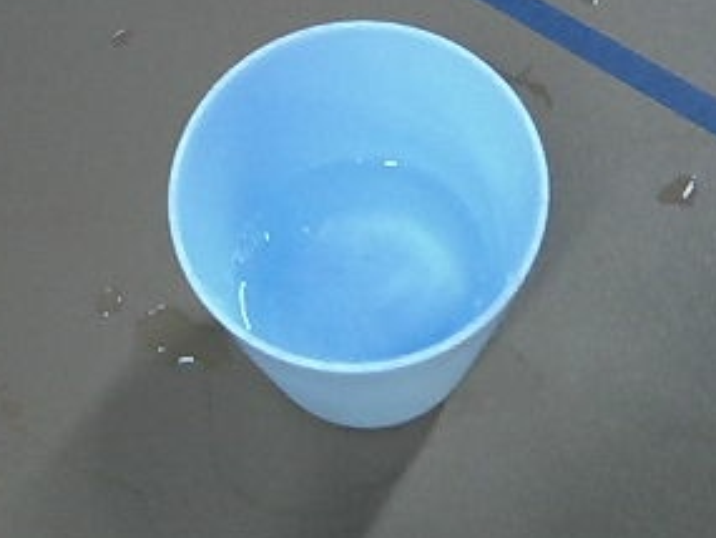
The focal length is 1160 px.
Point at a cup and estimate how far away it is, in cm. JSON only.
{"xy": [358, 174], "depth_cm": 30.1}
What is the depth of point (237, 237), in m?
0.290
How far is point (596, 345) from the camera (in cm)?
30.0
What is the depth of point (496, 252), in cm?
27.6
